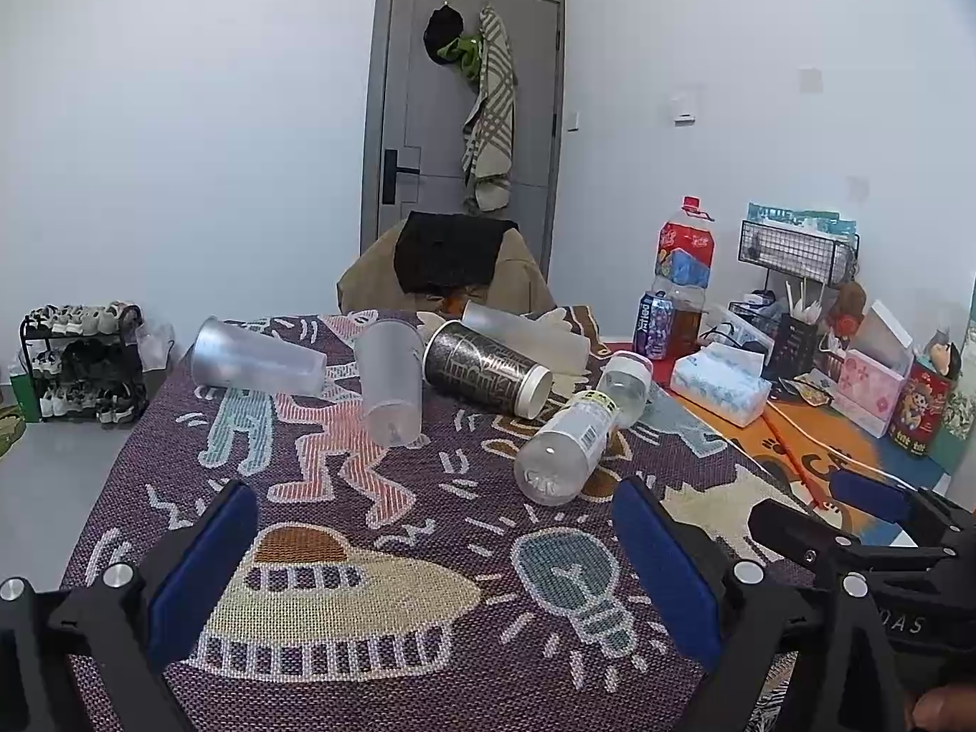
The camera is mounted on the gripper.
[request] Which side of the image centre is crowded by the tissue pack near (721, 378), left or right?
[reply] Right
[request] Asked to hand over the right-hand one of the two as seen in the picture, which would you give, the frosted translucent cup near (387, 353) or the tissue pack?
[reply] The tissue pack
